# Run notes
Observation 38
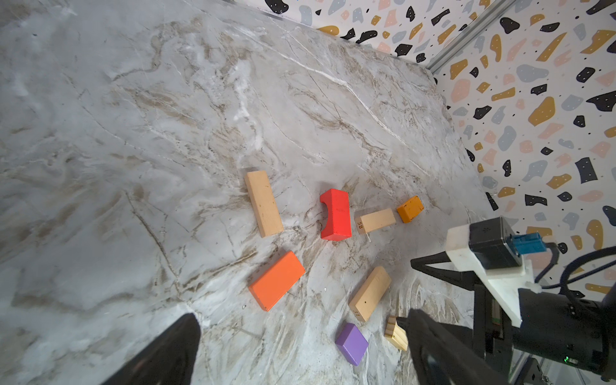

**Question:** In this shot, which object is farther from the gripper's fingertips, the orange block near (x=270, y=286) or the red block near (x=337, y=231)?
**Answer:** the red block

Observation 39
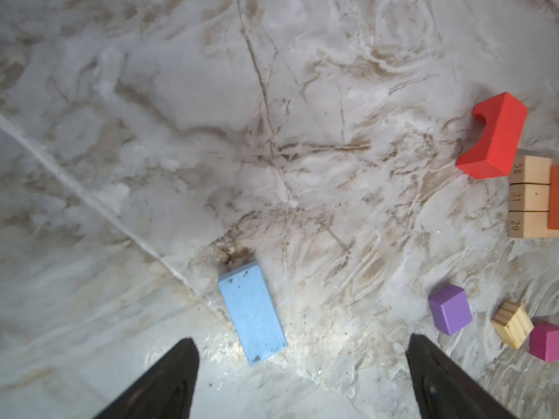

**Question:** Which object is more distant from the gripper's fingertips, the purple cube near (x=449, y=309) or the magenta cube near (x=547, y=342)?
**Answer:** the magenta cube

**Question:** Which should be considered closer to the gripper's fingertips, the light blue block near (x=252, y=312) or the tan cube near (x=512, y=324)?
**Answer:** the light blue block

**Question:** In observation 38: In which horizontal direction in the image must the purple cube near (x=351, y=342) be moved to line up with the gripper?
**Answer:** left

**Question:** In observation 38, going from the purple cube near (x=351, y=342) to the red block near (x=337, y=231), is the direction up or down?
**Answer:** up

